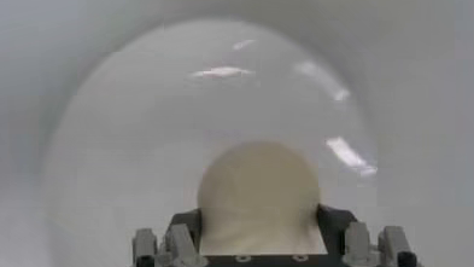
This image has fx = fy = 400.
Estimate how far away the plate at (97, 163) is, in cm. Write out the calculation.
Actual span ≈ 29.4 cm
Edge pixels: (49, 222), (347, 89)
Apparent span = sqrt((347 - 49)^2 + (222 - 89)^2) = 326 px
Depth = focal length * actual span / apparent span = 400 * 29.4 / 326 = 36.1 cm
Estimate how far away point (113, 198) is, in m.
0.351
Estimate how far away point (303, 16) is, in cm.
40.9
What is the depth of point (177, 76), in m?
0.361
